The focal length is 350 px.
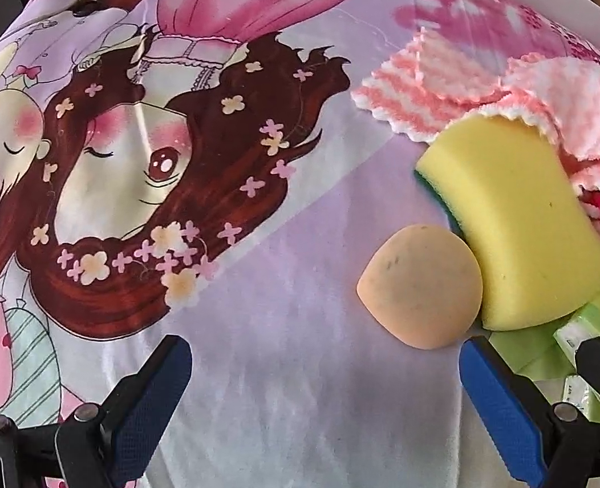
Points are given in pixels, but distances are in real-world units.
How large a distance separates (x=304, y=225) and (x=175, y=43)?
0.486ft

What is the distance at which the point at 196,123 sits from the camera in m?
0.17

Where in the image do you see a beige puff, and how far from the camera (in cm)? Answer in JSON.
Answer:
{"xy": [422, 287], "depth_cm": 12.7}

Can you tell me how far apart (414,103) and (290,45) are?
0.272 feet

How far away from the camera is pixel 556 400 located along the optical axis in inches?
5.01

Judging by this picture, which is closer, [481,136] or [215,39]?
[481,136]

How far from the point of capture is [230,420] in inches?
4.94

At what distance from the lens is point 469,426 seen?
0.12 m

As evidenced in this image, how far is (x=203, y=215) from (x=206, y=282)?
3.0 centimetres

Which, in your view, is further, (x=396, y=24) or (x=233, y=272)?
(x=396, y=24)

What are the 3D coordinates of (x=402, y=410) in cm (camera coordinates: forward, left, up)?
(12.8, -4.1, -6.8)

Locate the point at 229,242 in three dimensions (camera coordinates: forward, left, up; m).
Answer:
(0.148, 0.030, 0.000)

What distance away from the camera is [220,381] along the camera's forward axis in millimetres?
130

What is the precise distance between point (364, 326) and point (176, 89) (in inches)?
6.15

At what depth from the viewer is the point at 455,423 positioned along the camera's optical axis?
12.6 centimetres

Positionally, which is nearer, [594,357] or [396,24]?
[594,357]

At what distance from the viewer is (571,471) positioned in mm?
42

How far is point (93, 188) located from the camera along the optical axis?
155 millimetres
